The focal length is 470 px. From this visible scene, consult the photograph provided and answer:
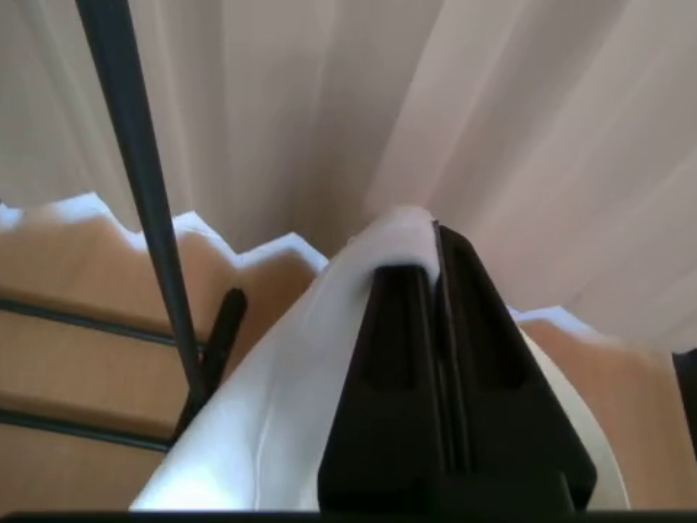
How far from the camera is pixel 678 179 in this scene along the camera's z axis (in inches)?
24.07

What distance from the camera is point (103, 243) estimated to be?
0.879 metres

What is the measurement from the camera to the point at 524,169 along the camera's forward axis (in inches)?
25.42

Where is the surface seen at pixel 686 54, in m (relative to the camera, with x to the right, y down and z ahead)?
(0.364, -0.224, 0.472)

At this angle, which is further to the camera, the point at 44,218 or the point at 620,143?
the point at 44,218

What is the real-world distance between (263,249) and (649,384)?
0.843 meters

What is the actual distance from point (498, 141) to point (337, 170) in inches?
9.48

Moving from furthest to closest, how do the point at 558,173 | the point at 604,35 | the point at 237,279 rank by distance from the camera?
the point at 237,279 > the point at 558,173 > the point at 604,35

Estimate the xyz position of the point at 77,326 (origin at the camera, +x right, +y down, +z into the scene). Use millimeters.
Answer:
(-428, 103, 786)

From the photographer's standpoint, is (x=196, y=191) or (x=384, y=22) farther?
(x=196, y=191)

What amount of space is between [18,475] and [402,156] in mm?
674

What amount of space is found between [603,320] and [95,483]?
0.937 meters

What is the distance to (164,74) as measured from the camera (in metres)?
0.637

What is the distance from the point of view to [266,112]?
649 mm

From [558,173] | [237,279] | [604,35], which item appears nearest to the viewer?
[604,35]

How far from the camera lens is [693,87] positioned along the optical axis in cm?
50.1

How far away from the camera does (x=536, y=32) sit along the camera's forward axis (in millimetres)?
486

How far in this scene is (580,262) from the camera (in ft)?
2.613

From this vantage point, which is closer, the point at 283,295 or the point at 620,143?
the point at 620,143

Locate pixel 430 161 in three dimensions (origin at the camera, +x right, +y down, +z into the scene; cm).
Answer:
(11.9, -14.3, 66.9)

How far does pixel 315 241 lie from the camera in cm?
88.9

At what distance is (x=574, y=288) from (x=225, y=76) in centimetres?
69.9

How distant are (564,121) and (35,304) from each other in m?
0.837
